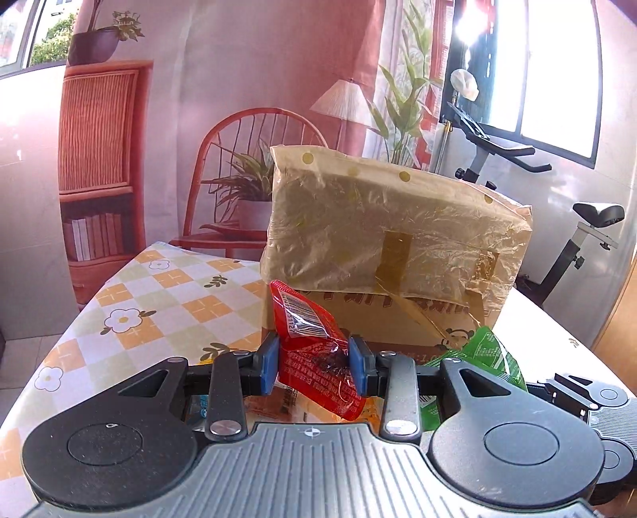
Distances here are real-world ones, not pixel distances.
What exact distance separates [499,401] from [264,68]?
0.77 meters

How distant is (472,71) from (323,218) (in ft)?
6.36

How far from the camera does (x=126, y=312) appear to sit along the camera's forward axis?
1.165ft

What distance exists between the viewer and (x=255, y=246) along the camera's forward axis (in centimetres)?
82.3

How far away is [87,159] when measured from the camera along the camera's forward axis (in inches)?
18.37

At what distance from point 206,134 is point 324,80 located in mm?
358

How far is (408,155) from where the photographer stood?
101.3cm

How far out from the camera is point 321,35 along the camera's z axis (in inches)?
24.54

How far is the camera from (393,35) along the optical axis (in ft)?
2.41

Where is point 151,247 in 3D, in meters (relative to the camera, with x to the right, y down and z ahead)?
(-0.342, -0.046, 0.565)

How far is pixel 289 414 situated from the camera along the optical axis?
26.3cm

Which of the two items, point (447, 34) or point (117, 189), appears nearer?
point (117, 189)

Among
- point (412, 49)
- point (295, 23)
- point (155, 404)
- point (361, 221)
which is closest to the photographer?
point (155, 404)

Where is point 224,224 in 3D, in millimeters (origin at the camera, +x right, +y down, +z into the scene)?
(-230, -117, 751)

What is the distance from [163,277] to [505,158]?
1591 mm

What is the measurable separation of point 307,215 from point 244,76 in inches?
21.35

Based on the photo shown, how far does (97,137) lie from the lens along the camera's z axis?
46.0cm

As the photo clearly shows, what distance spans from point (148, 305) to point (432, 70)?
1.18m

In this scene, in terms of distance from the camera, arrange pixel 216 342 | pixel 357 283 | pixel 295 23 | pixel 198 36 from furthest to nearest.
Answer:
pixel 295 23 > pixel 198 36 > pixel 216 342 > pixel 357 283

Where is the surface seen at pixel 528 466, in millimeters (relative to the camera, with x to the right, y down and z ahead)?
(45, 41, 39)

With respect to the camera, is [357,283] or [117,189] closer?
[357,283]

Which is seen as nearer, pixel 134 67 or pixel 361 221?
pixel 361 221

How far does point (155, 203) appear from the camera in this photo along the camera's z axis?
61.2 centimetres
